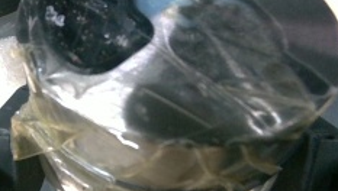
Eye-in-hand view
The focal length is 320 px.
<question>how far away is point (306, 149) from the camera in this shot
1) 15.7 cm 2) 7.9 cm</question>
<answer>2</answer>
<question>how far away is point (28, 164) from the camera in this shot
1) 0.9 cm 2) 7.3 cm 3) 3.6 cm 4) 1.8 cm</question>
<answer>2</answer>
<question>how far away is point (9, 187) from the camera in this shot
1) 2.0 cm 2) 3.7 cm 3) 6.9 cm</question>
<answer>3</answer>
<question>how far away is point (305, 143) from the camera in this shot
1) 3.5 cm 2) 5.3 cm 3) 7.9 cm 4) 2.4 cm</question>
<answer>3</answer>
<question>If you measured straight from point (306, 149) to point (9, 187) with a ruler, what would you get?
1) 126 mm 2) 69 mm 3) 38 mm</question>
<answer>2</answer>
